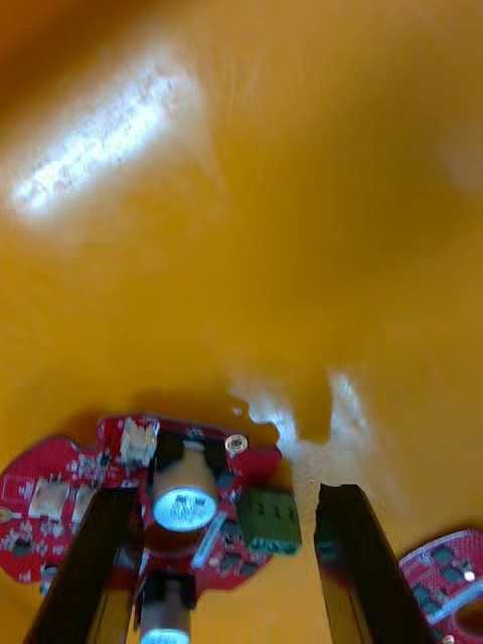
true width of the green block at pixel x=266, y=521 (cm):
1.7
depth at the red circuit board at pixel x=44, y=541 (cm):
11.7
